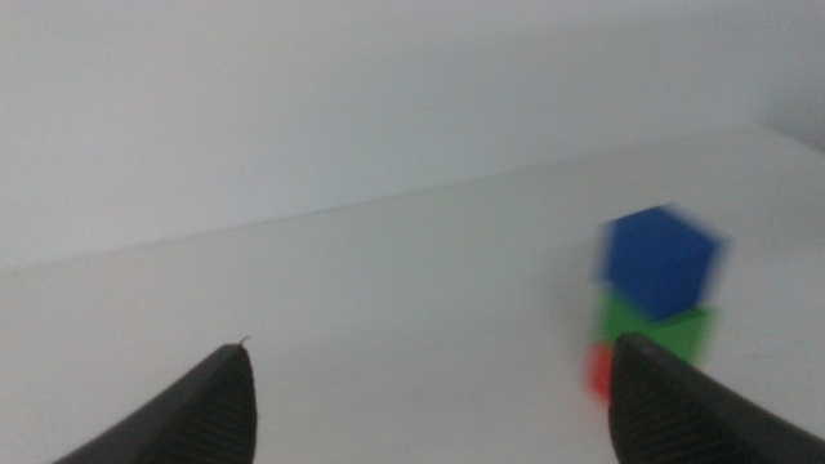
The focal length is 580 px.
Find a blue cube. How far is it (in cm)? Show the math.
Location: (663, 251)
Edge pixels: (611, 232), (701, 292)
Span in pixels = sqrt((701 - 611)^2 + (292 - 232)^2) = 108 px
Real span ≈ 6.7 cm
Depth = focal length * real span / span in pixels = 580 * 6.7 / 108 = 36.0 cm
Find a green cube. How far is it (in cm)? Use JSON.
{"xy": [677, 333], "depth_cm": 38.1}
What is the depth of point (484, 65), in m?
0.638
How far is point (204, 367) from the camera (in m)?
0.103
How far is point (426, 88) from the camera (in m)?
0.630
